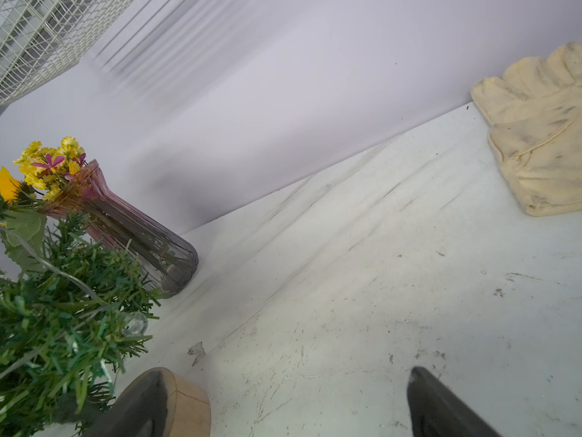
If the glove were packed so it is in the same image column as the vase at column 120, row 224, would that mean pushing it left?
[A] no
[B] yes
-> [B]
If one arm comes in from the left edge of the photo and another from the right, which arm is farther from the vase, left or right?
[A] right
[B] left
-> [A]
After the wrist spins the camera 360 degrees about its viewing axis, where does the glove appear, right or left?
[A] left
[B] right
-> [B]
